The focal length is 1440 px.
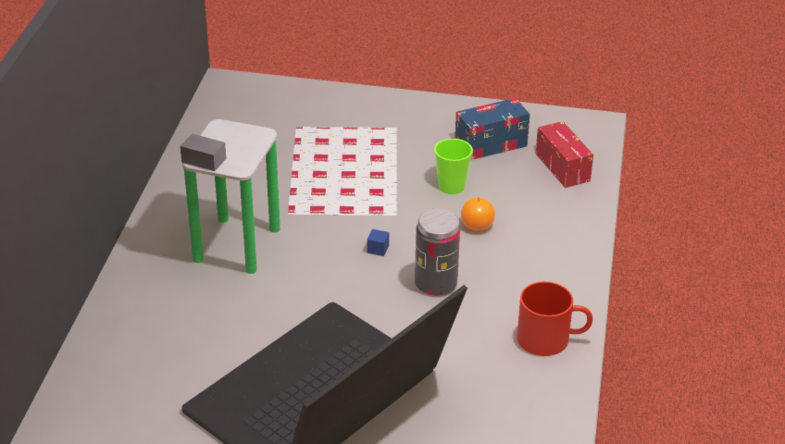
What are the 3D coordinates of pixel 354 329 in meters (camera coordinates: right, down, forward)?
(-0.067, 0.188, 2.502)

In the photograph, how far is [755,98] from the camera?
4.22 meters

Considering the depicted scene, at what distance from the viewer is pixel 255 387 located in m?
2.39

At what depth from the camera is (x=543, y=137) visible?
2.88m

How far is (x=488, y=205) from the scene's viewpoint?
2.71m

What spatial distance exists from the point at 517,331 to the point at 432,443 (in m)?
0.29

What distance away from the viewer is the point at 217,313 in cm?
255.0

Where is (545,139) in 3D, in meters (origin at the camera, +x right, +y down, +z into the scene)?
(0.307, -0.166, 2.876)

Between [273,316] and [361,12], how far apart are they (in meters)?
2.21

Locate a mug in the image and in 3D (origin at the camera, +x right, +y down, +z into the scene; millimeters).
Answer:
(547, 318), at (261, 163, 2419)

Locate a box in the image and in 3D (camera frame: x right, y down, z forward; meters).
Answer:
[564,154], at (0.337, -0.134, 2.825)

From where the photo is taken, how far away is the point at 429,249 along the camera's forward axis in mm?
2523

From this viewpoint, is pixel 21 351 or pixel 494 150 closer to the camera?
pixel 21 351

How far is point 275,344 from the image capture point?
2.47 metres

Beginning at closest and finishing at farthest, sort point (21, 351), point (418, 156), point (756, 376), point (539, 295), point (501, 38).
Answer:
point (21, 351) → point (539, 295) → point (418, 156) → point (756, 376) → point (501, 38)

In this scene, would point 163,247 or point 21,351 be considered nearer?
point 21,351

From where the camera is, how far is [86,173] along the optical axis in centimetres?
249.7

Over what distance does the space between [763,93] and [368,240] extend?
1.99 metres

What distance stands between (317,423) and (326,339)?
35.0 centimetres
